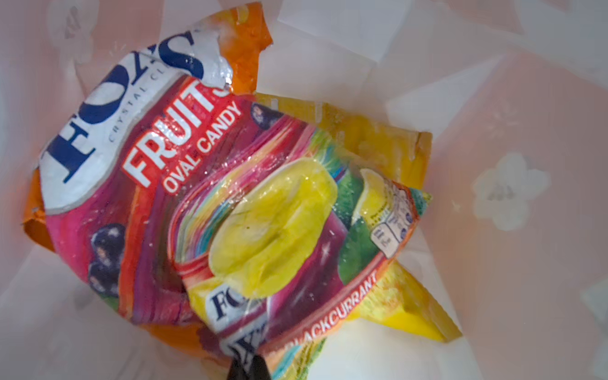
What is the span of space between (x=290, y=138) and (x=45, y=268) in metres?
0.129

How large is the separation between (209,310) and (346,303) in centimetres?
4.4

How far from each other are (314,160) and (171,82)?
0.202ft

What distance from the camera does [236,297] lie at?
9.0 cm

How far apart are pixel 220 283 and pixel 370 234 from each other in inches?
2.16

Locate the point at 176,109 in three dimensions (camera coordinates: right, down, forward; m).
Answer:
(-0.047, -0.028, 0.107)

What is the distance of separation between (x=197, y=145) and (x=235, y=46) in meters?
0.056

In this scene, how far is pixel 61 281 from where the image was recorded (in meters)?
0.127

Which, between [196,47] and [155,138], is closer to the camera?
[155,138]

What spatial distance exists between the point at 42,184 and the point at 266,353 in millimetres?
90

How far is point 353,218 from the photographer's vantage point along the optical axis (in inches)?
4.49

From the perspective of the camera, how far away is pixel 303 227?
0.104 meters

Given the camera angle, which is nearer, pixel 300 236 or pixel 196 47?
pixel 300 236

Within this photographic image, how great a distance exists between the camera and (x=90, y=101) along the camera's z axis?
10.1cm

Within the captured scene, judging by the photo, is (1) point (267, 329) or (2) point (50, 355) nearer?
(1) point (267, 329)

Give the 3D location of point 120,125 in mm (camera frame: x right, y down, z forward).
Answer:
(-66, -21, 100)

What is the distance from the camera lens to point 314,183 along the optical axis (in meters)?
0.112

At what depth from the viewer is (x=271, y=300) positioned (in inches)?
3.69

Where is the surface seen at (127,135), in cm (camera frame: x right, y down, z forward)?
(-6.3, -1.8, 9.9)

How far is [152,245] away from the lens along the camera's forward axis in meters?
0.093

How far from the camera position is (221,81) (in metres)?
0.124
